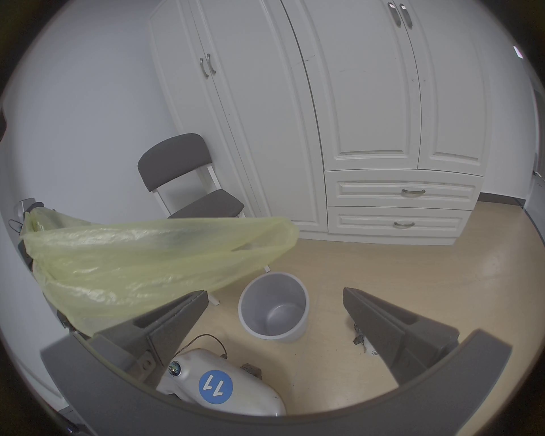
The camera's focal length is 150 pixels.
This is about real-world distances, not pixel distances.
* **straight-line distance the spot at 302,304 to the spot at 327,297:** 6.9 in
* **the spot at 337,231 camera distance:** 30.7 in
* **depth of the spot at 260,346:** 19.3 in
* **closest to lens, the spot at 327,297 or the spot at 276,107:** the spot at 276,107
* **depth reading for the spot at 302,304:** 19.6 in
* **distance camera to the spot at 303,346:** 17.9 in
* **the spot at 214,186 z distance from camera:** 36.3 in
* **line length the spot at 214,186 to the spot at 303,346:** 39.0 in
